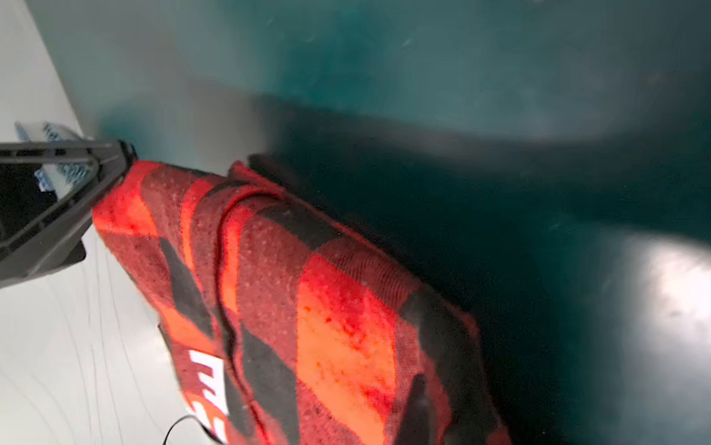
How far does the surface at <318, 54> lie from the point of view of this shot?
15.3 cm.

How far is the surface at <586, 136> located from the surface at <119, 47>?
35.3 cm.

For my depth test, please say which of the surface at <666, 423> and the surface at <258, 257> is the farther object.
The surface at <258, 257>.

